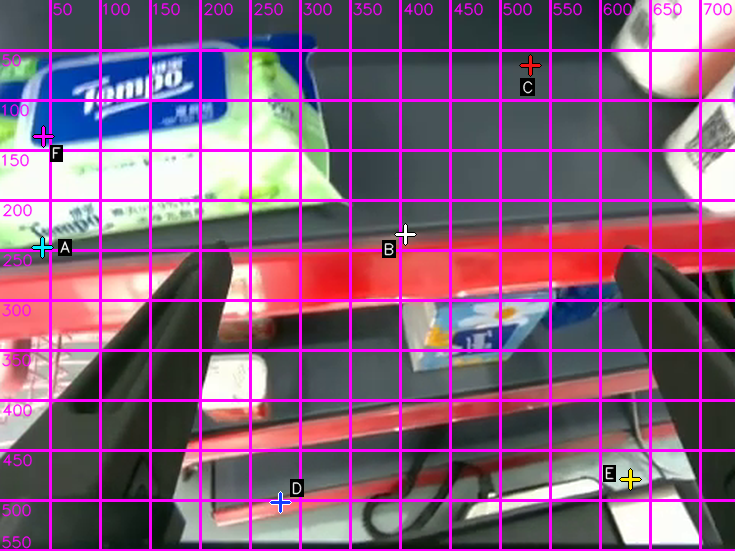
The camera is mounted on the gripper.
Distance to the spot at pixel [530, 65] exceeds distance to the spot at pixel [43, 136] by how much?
0.140 metres

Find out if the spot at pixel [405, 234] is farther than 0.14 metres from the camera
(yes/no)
yes

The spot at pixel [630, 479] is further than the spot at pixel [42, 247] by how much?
0.920 metres

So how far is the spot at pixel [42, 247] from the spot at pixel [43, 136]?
0.060 metres

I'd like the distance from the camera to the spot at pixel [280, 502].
1.085 metres

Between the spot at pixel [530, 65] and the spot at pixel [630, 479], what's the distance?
1.169 metres

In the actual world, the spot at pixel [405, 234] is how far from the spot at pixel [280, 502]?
0.959 metres

